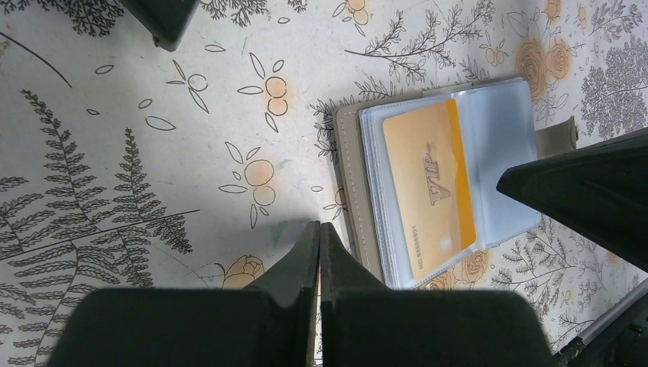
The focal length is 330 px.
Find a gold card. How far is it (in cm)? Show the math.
Location: (422, 131)
Opposite edges: (418, 109), (447, 260)
Apparent size = sqrt((447 - 418)**2 + (260 - 109)**2) = 154 px
True size ~ 8.4 cm
Distance = focal length * true size / apparent size = 330 * 8.4 / 154 = 18.0 cm
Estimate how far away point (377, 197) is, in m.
0.16
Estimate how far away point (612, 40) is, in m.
0.29
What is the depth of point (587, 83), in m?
0.28
